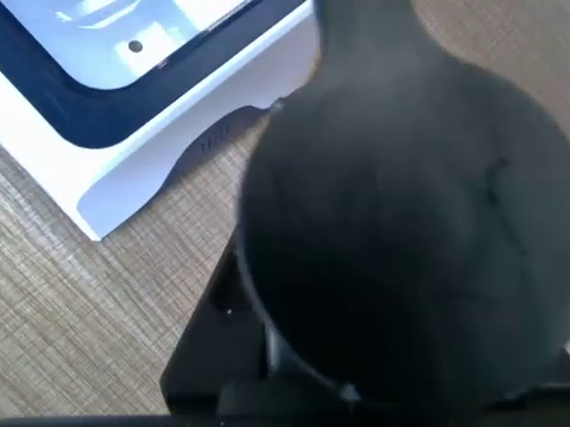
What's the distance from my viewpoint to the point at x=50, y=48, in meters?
0.10 m
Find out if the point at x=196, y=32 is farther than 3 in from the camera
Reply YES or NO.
YES
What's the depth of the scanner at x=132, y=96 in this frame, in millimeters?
98 mm
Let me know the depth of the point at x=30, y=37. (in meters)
0.10 m
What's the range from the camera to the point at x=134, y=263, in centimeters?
15 cm
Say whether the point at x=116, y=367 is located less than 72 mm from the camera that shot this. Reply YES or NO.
NO
